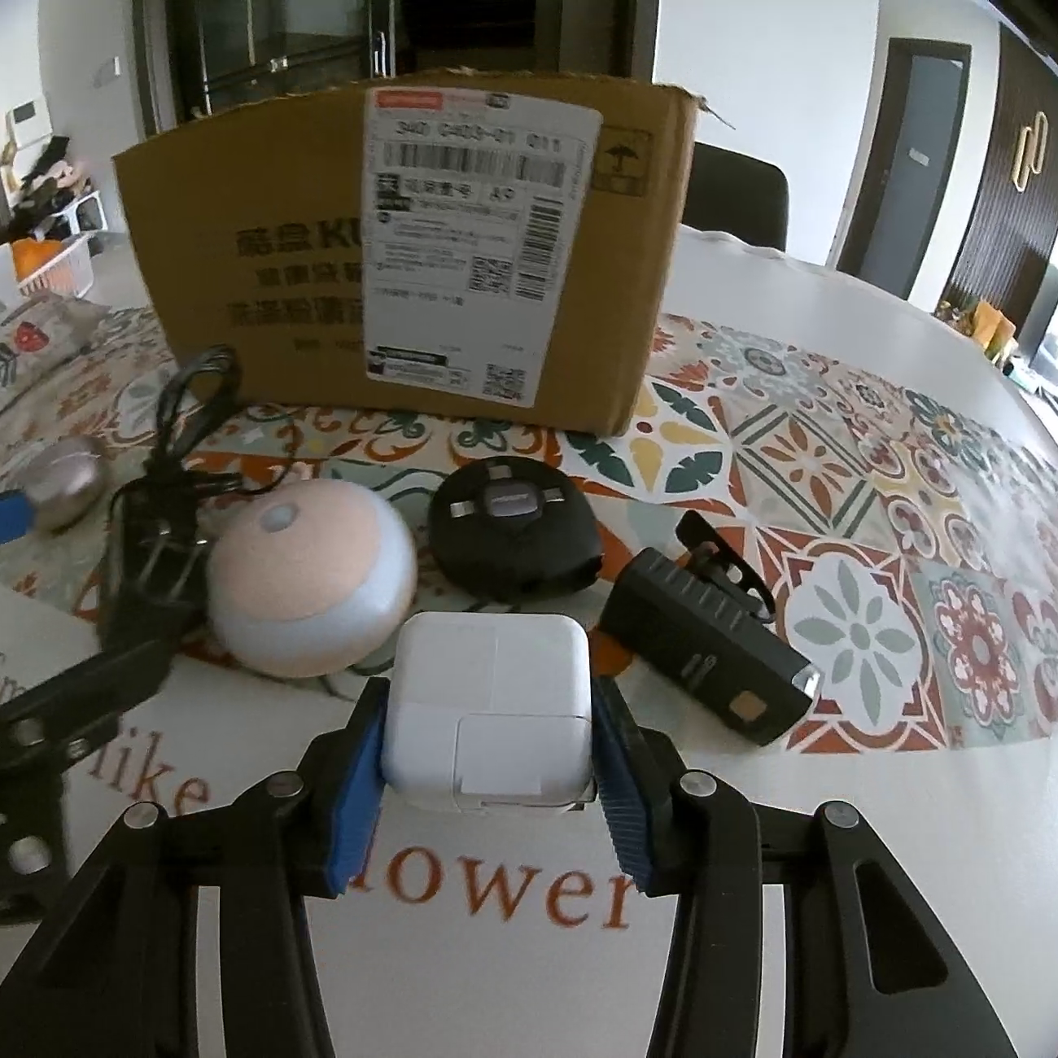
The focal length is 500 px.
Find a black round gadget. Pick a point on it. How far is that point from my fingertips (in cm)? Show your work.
Where the fingertips would meet: at (492, 698), depth: about 12.9 cm
Black round gadget: at (511, 526), depth: about 15.4 cm
Ahead = object depth - fingertip depth = 15.4 - 12.9 = 2.5 cm
Right of the fingertips: about 0.6 cm
Down from the fingertips: about -4.7 cm
Total distance = sqrt(ahead^2 + right^2 + down^2) = sqrt(2.5^2 + 0.6^2 + (-4.7)^2) = 5.4 cm
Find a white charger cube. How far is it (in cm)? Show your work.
Pixel: (488, 706)
Edge pixels: (387, 711), (591, 715)
Apparent size = sqrt((591 - 387)^2 + (715 - 711)^2) = 204 px
Real size: about 4.3 cm
Depth = focal length * real size / apparent size = 500 * 4.3 / 204 = 10.5 cm
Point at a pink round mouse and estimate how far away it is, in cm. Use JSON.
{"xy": [312, 574], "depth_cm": 13.6}
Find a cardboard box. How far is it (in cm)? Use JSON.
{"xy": [244, 203], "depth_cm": 14.0}
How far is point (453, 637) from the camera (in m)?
0.110
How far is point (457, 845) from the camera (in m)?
0.123
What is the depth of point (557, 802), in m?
0.092
